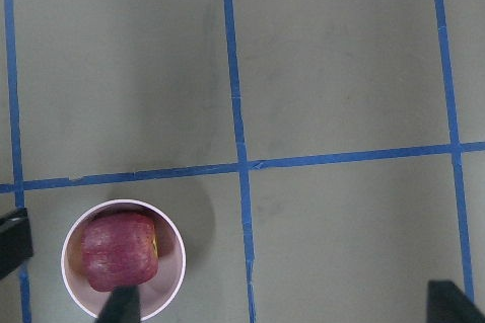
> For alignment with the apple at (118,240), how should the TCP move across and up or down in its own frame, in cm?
13.6 centimetres left / 8.3 centimetres down
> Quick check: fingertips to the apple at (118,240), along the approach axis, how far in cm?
~28.2 centimetres
